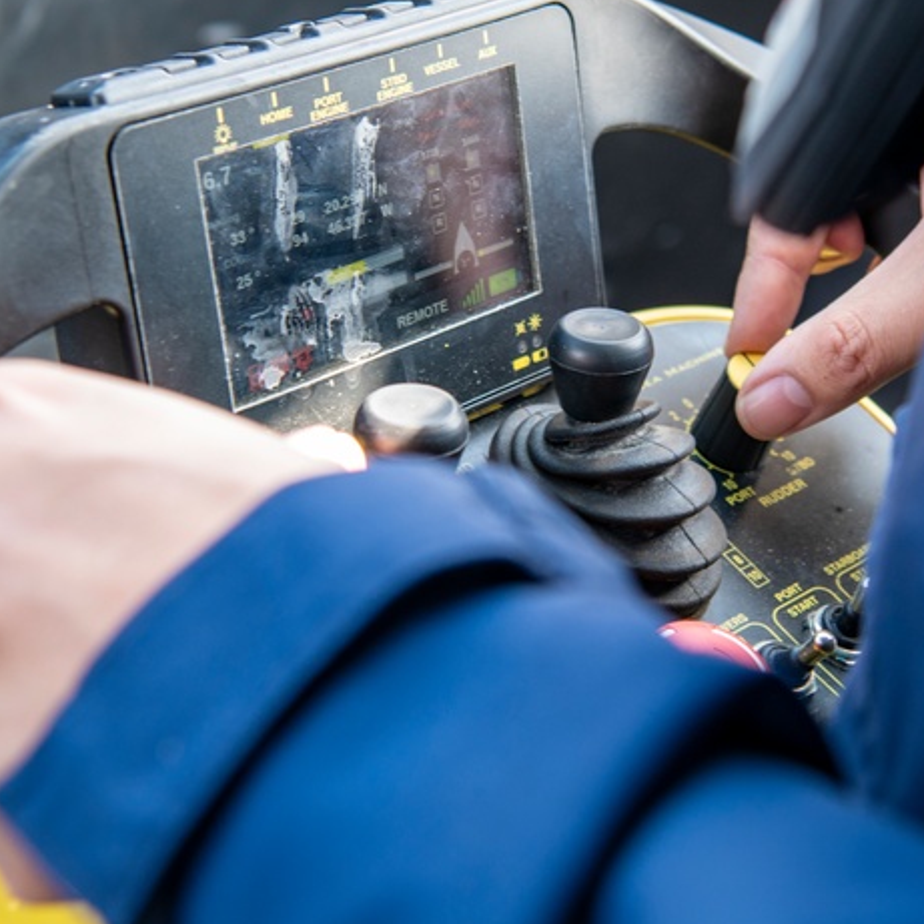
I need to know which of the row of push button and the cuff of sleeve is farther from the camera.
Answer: the row of push button
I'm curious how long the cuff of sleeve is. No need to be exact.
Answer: 11 centimetres
